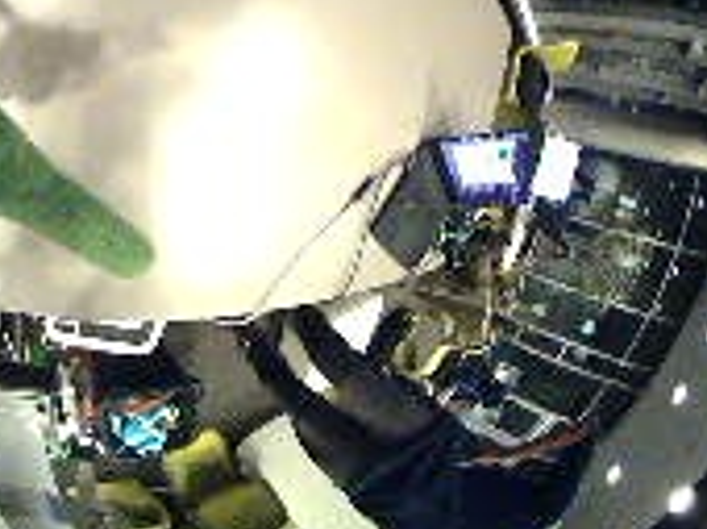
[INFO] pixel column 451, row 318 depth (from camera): 73.6 in.
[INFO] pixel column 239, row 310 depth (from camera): 20.8 in.
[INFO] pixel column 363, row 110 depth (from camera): 19.7 in.
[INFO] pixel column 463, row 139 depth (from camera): 26.0 in.
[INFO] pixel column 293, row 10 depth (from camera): 11.7 in.
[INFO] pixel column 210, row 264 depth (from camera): 16.9 in.
